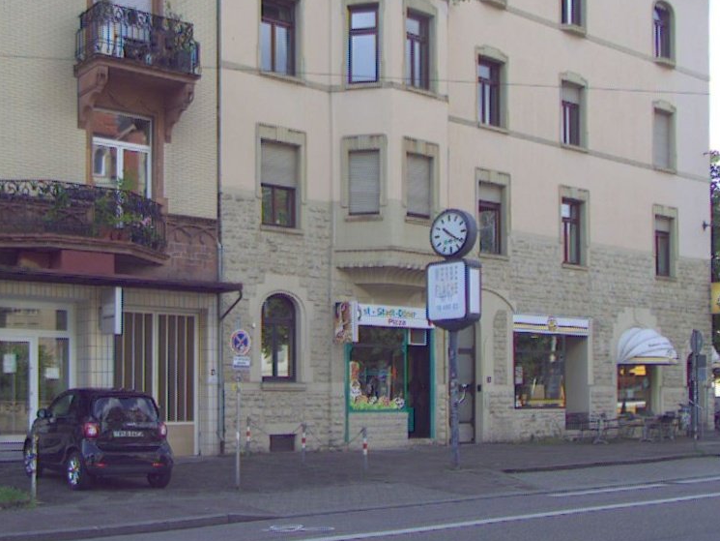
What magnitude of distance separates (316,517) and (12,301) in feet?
31.0

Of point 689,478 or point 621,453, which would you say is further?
point 621,453

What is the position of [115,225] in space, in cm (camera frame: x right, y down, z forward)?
(-489, -88, 1876)

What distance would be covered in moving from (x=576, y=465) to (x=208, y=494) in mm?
10372

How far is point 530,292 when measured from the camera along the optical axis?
95.8 ft

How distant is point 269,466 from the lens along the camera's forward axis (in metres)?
17.4

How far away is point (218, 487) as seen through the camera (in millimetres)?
14502

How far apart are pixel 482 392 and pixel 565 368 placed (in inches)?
186

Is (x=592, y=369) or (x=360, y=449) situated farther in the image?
(x=592, y=369)

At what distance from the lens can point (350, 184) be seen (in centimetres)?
2391

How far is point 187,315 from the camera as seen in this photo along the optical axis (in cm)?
2086

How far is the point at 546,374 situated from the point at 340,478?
16896 mm

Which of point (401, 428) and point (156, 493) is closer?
point (156, 493)

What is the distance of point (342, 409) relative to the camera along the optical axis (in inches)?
921

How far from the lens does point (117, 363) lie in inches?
769

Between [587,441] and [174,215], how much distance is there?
41.4ft

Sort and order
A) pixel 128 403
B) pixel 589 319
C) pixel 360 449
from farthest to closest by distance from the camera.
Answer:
pixel 589 319
pixel 360 449
pixel 128 403

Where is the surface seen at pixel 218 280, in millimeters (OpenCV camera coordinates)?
(-3018, 172, 20216)

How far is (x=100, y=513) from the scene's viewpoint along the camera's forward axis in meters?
11.6

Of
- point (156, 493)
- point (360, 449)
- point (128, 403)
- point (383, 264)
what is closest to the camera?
point (156, 493)

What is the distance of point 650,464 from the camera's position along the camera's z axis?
22337 millimetres

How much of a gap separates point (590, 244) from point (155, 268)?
1609cm

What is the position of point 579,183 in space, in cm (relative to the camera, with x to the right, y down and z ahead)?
(656, -248, 3137)
